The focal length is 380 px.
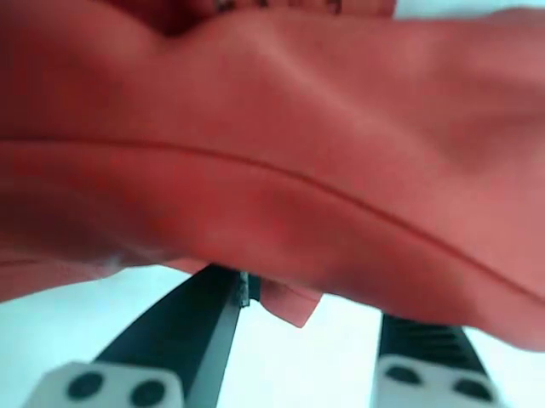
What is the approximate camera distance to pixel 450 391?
71 millimetres

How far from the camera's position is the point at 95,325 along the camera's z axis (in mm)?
134

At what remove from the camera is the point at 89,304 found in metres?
0.130

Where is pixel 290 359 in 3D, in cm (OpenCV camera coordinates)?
(0.4, 5.5, 13.6)

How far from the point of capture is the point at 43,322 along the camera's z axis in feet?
0.440

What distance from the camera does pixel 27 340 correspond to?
0.454 feet

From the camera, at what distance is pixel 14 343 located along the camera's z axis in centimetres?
13.9

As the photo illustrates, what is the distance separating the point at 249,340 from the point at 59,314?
6.6 centimetres

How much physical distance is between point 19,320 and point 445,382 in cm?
13.7

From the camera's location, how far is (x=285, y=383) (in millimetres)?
141

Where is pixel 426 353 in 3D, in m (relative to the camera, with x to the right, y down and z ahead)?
(0.031, 0.032, 0.082)

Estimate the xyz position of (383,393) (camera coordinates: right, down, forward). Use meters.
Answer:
(0.019, 0.035, 0.071)

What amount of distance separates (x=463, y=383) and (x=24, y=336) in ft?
0.468

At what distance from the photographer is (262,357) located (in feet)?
0.445

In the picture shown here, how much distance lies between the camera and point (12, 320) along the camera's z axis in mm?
134

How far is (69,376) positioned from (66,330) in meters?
0.073
